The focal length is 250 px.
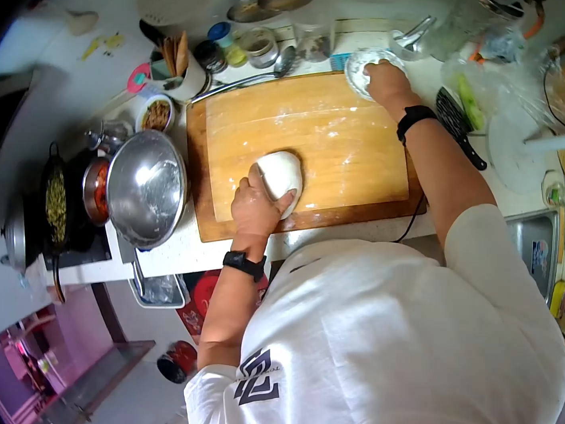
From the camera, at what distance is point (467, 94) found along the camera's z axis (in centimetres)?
45.8

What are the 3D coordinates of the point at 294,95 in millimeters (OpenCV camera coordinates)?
(18, -275, 533)

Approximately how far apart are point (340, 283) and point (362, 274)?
25mm

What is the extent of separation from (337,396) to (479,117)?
666 mm

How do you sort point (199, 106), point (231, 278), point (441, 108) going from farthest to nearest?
point (199, 106) > point (441, 108) > point (231, 278)

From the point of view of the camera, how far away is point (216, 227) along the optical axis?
60.7cm

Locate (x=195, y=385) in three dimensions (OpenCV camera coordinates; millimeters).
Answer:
(-131, 228, 260)

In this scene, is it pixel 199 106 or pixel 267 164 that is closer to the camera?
pixel 267 164

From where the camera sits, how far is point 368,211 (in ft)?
1.798

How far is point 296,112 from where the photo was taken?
53.6 cm

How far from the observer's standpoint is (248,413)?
0.163 m

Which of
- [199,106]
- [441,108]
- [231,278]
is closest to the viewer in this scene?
[231,278]

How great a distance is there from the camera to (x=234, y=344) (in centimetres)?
32.1

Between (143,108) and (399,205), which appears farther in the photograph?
(143,108)

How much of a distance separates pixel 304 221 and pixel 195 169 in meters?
0.310

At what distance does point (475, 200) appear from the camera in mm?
241

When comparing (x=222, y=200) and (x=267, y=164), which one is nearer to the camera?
(x=267, y=164)

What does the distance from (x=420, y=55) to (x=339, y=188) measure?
0.451 m

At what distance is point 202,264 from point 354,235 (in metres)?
0.420

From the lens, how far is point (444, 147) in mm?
267

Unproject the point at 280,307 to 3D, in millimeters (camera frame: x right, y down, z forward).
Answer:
(-5, 109, 271)

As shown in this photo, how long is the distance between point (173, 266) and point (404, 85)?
73.9 cm

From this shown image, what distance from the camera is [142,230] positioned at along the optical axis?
629 millimetres
